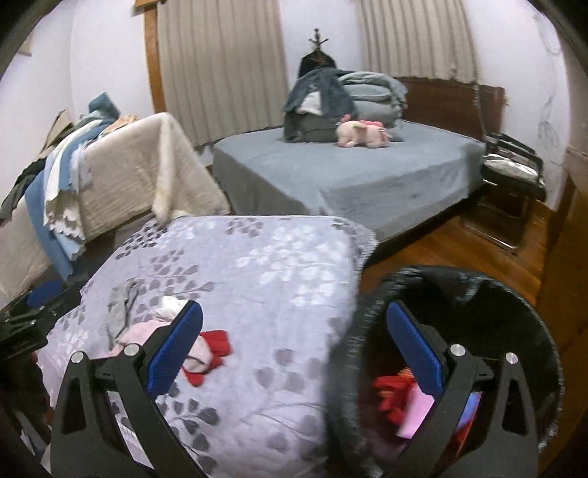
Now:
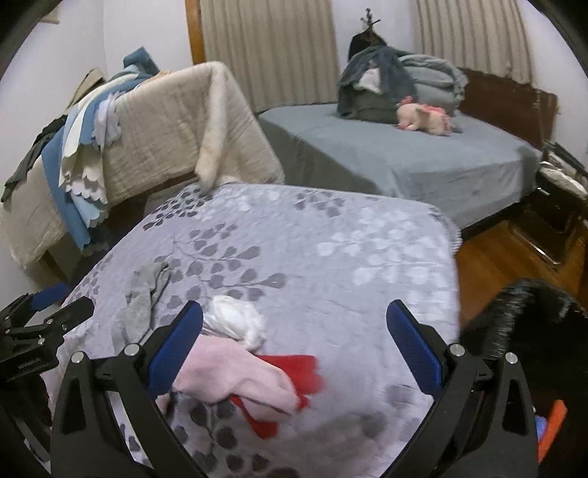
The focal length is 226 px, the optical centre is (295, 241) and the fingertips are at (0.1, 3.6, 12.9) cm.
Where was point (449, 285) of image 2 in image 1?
[335, 279]
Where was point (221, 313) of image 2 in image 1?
[167, 305]
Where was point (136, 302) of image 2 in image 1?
[115, 307]
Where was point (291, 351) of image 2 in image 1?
[212, 329]
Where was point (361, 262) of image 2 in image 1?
[266, 268]
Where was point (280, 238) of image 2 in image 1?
[213, 257]
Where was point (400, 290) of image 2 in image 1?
[292, 285]
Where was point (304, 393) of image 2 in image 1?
[218, 355]
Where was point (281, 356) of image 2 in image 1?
[205, 331]
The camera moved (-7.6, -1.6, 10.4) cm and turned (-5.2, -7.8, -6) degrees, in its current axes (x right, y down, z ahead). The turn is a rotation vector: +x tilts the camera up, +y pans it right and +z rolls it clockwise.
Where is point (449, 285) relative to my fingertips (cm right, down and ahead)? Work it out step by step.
In image 1: (335, 279)
Lens distortion: too large to triangulate
Estimated depth ≈ 20.8 cm
Right of the camera ≈ 17.4 cm
Down from the camera ≈ 5.0 cm
From the fingertips = (right, down, depth) - fingertips = (17.4, 5.0, 20.8) - (0.1, 3.6, 12.9) = (17.3, 1.4, 7.9) cm
Would the fingertips close on that exact spot? no
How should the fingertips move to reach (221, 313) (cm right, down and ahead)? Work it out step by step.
In image 1: (167, 305)
Lens distortion: too large to triangulate
Estimated depth ≈ 17.4 cm
Right of the camera ≈ -6.2 cm
Down from the camera ≈ 6.0 cm
From the fingertips = (right, down, depth) - fingertips = (-6.2, 6.0, 17.4) - (0.1, 3.6, 12.9) = (-6.3, 2.4, 4.5) cm
Would the fingertips close on that exact spot? no
